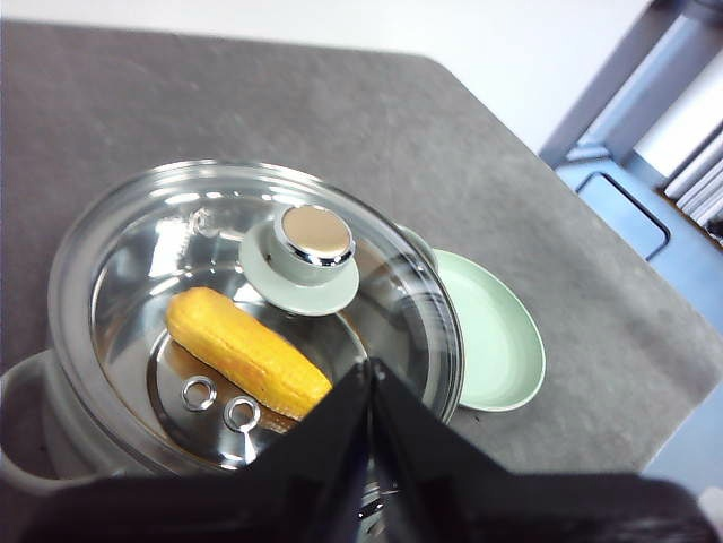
Q: In the approach direction, what's the distance between the fingertips and the corn near (249, 354)? Reply in plain English.
A: I'd say 17.8 cm.
Q: how much to nudge the hand left or right for the corn near (249, 354)
Reply in plain English.
A: That's 7.8 cm to the left.
